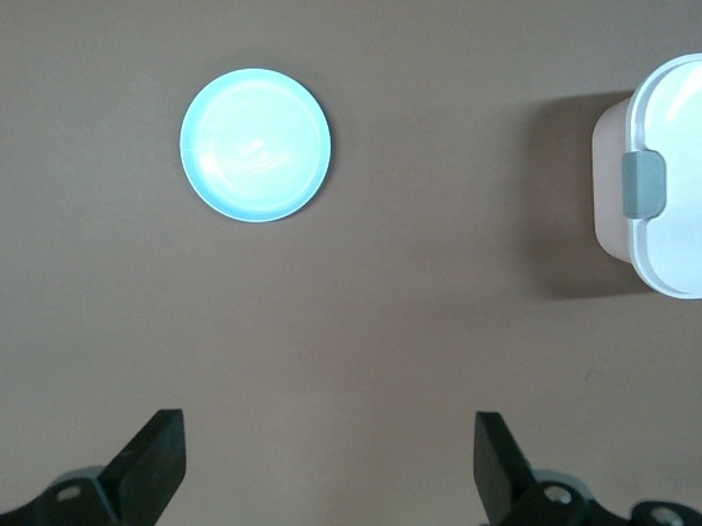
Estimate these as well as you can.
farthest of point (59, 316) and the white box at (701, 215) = Point (59, 316)
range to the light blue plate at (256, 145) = 24.2 inches
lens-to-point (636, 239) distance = 19.0 inches
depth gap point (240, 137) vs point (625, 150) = 5.3 inches
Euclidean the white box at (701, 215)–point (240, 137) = 20.2 inches
